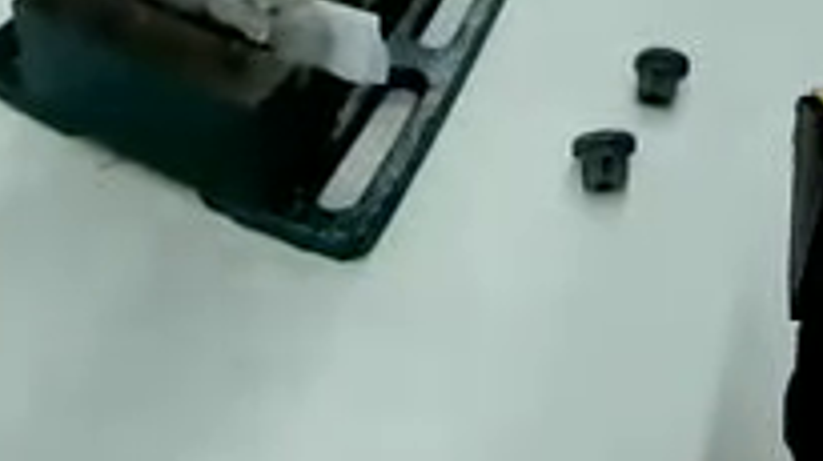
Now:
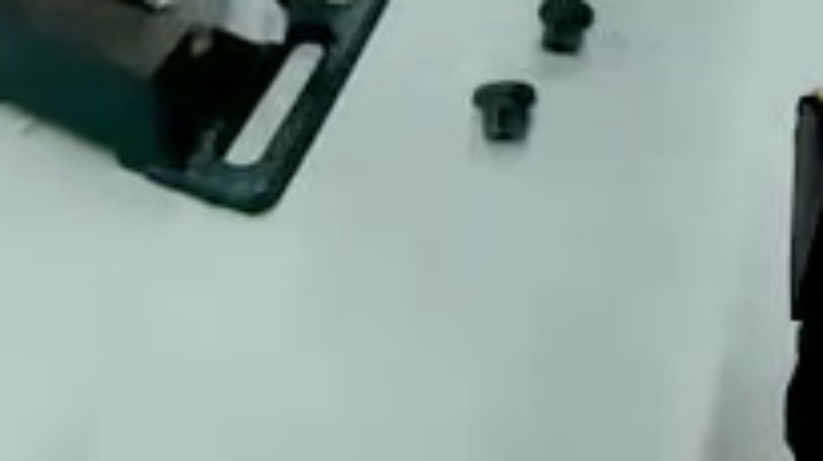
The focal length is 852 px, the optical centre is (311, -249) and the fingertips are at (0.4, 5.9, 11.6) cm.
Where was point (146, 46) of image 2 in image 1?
[245, 81]
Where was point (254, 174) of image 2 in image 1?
[349, 220]
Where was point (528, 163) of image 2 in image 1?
[627, 216]
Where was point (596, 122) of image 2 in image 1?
[693, 176]
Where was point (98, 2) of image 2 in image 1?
[194, 34]
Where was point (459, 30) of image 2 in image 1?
[550, 80]
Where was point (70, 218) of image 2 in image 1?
[151, 255]
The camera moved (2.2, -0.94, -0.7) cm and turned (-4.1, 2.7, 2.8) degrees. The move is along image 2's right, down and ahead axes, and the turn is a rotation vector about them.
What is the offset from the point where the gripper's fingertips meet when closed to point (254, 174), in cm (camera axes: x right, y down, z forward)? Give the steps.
Same point in image 1: (349, 220)
Lens distortion: too large to triangulate
Depth by eye ≈ 21.7 cm
Right of the camera ≈ -1.6 cm
Down from the camera ≈ 11.9 cm
Offset = (right, down, depth) - fingertips = (-1.6, 11.9, 21.7) - (0.4, 5.9, 11.6) = (-2.0, 6.0, 10.1) cm
If I closed now, would that point be between the fingertips? no
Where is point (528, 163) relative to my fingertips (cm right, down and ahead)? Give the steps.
Same point in image 1: (627, 216)
Lens distortion: too large to triangulate
Depth by eye ≈ 22.7 cm
Right of the camera ≈ 6.5 cm
Down from the camera ≈ 12.3 cm
Offset = (right, down, depth) - fingertips = (6.5, 12.3, 22.7) - (0.4, 5.9, 11.6) = (6.1, 6.4, 11.1) cm
If I closed now, would that point be between the fingertips? no
